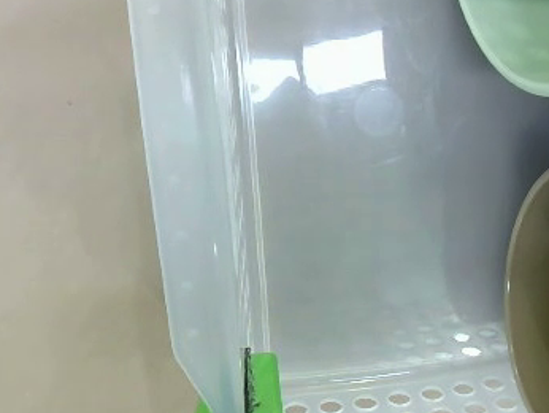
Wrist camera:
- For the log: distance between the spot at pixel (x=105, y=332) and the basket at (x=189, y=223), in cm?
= 11.6
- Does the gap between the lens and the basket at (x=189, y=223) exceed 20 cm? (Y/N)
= N
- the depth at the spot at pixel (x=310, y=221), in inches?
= 7.4
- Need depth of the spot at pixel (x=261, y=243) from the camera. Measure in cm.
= 18.7
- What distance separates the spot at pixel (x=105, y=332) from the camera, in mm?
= 194
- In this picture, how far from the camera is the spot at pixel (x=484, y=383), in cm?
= 18.9
